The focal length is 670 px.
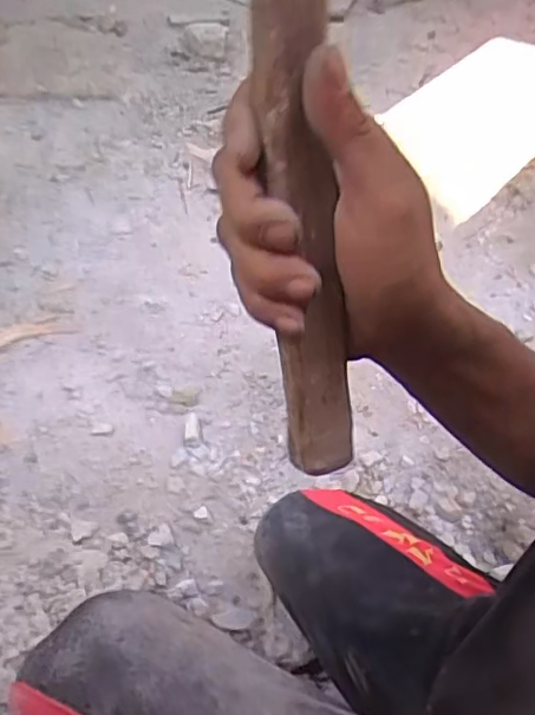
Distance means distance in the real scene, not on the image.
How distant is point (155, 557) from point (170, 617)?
0.49 meters

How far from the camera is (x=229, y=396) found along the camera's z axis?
105.2 cm

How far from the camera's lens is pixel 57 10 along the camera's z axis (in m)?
1.94

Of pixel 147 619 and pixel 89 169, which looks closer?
pixel 147 619

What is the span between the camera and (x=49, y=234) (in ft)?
4.28

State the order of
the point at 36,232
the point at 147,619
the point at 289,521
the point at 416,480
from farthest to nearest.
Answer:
the point at 36,232 > the point at 416,480 > the point at 289,521 > the point at 147,619

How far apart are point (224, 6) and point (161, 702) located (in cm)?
198.5

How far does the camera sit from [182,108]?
162.5 cm

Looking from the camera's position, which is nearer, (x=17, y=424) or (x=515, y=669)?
(x=515, y=669)

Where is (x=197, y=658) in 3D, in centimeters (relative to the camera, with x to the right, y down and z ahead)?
(-4.1, 17.8, 38.2)

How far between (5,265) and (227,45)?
895mm

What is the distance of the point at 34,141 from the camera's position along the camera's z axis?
1506mm

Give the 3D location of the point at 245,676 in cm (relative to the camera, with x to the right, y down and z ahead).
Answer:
(-1.4, 19.4, 38.9)

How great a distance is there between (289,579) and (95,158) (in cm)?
110.8

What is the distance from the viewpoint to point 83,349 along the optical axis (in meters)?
1.12

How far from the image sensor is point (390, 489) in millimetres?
944

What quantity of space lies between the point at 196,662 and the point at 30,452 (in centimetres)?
68.7

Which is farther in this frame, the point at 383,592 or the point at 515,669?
the point at 383,592

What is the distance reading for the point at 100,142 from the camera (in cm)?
151.2

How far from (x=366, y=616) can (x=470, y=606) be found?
0.09 meters

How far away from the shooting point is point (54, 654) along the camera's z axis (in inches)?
15.18

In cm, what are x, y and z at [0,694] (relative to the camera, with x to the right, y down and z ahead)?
(-25.6, 32.4, 63.7)

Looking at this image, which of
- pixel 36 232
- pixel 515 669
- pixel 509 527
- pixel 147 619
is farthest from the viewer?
pixel 36 232
